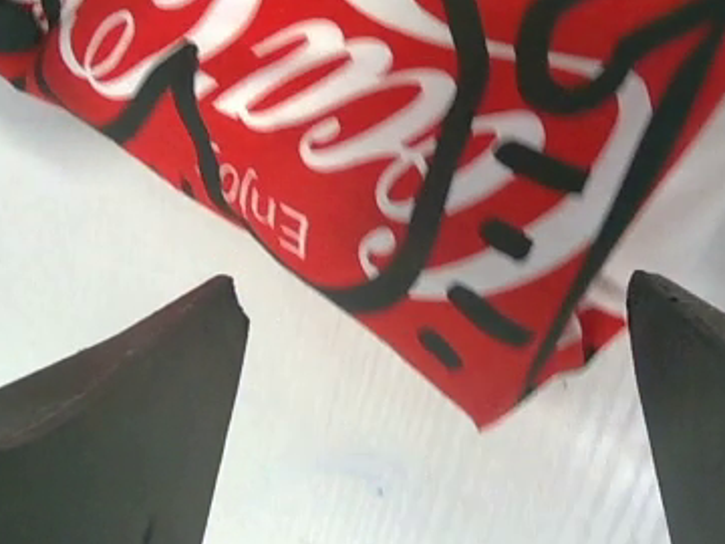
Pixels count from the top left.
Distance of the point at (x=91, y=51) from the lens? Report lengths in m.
It's about 0.224 m away.
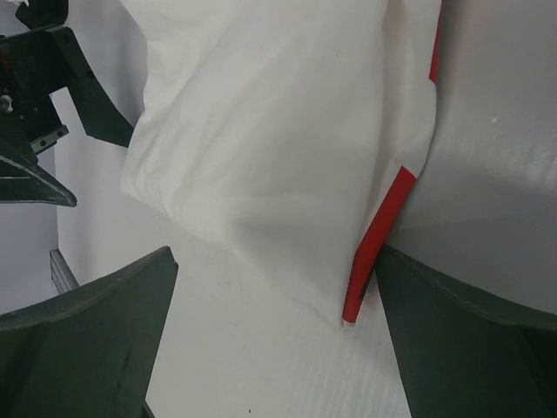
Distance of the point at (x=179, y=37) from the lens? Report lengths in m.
It's about 0.214 m away.
